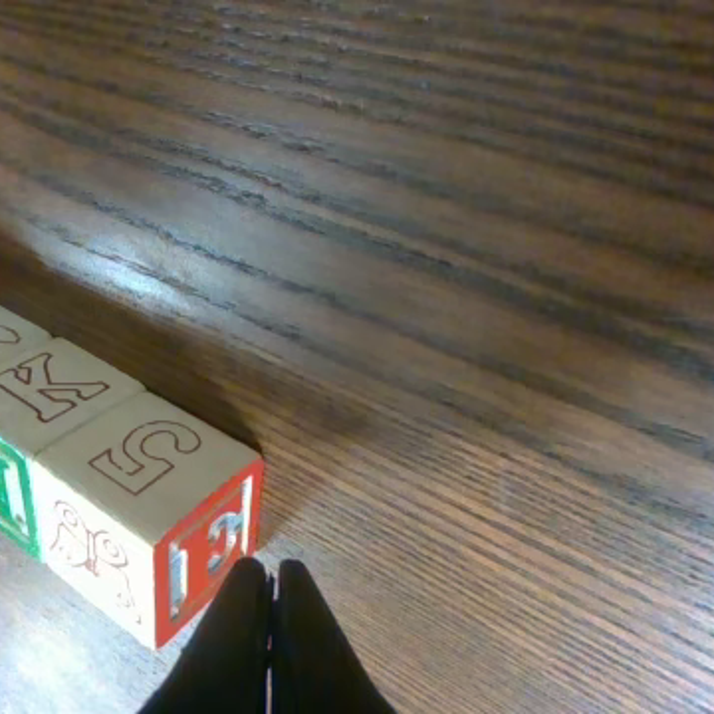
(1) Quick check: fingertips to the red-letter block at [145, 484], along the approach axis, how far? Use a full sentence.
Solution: Depth-wise, along the approach, the red-letter block at [145, 484] lies in front of the fingers by 0.8 inches.
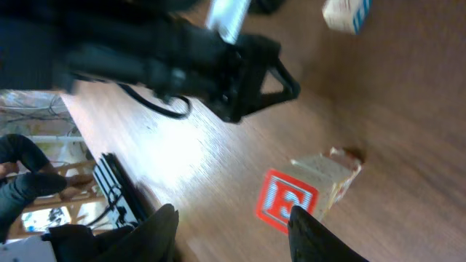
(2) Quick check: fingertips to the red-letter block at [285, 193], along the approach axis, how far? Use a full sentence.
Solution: Depth-wise, along the approach, the red-letter block at [285, 193] lies in front of the fingers by 1.1 inches.
